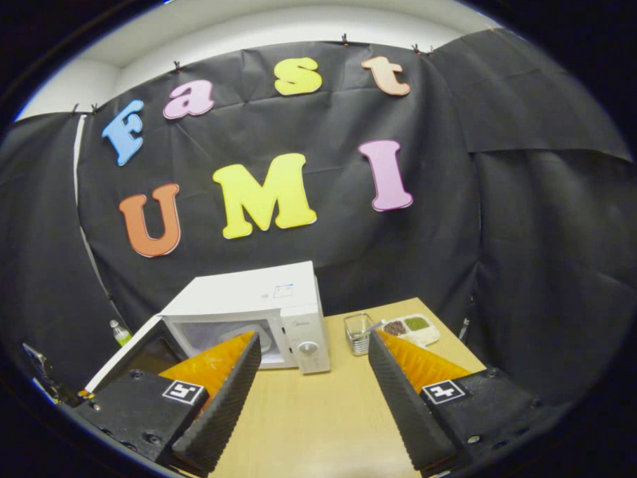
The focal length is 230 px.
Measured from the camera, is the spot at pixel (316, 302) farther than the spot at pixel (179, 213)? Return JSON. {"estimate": false}
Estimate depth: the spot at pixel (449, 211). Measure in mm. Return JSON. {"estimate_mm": 829}
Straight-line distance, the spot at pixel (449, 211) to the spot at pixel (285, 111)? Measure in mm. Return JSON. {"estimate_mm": 812}
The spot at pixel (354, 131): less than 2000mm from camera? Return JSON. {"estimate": true}
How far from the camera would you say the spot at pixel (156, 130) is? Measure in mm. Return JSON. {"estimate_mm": 659}
